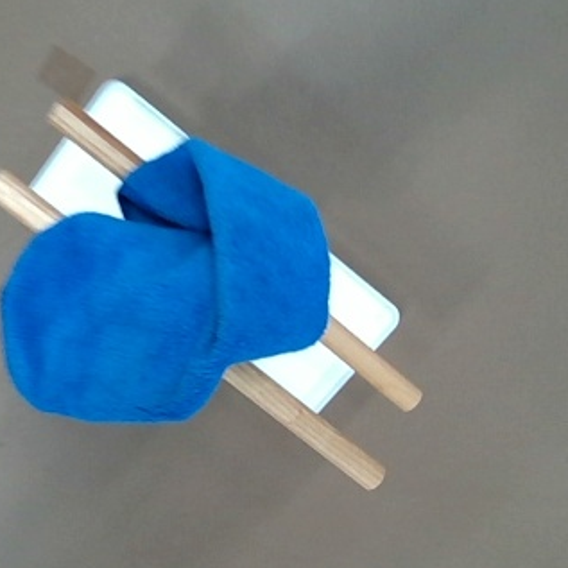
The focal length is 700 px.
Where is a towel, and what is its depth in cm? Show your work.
Location: (128, 316)
Edge pixels: (14, 382), (310, 204)
Size in pixels = sqrt((310 - 14)^2 + (382 - 204)^2) = 345 px
Actual size: about 15.8 cm
Depth = focal length * actual size / size in pixels = 700 * 15.8 / 345 = 32.1 cm
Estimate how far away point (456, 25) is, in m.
0.42
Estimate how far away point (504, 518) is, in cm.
50.3
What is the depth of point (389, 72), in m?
0.42
